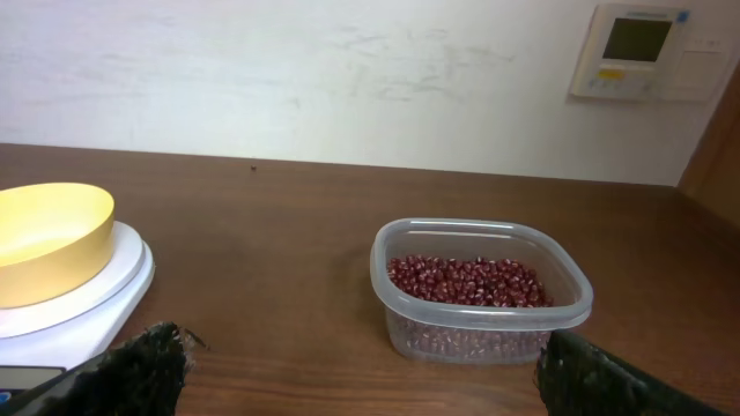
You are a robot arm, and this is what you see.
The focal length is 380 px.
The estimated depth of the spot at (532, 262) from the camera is 0.33 m.
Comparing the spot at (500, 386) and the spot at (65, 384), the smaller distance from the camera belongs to the spot at (65, 384).
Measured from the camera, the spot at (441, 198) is 0.54 m away.
